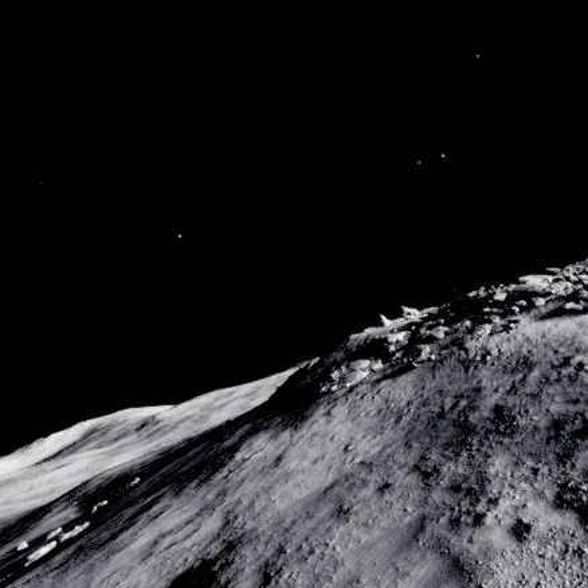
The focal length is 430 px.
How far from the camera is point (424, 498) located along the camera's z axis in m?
8.20

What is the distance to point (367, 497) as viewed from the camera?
942cm

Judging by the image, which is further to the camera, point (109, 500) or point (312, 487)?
point (109, 500)

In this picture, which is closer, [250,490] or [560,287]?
[250,490]

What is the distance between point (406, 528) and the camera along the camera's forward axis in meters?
7.33

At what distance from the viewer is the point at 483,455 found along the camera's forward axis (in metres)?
9.00

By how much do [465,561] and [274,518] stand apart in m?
6.16

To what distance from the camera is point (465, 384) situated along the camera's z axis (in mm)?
14253

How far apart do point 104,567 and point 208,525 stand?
2.92m

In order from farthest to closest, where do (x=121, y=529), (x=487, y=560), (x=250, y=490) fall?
(x=121, y=529)
(x=250, y=490)
(x=487, y=560)

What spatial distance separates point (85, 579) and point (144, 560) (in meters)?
1.70

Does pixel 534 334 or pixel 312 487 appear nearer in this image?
pixel 312 487

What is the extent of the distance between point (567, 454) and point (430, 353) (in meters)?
11.6

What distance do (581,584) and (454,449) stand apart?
5.82m

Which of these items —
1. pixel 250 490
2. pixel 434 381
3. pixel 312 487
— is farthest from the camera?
pixel 434 381

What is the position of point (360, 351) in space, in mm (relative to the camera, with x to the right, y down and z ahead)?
(4474, 3929, 27640)

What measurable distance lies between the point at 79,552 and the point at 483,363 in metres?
15.1

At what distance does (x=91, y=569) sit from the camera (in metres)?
11.7

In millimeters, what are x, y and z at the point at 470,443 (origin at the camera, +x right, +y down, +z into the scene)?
(4423, 3777, 9905)

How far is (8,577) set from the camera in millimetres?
15768

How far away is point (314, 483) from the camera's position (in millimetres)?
11726

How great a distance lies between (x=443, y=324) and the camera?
23114 millimetres

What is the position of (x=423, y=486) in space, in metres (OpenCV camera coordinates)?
(2.87, 4.29, 8.76)
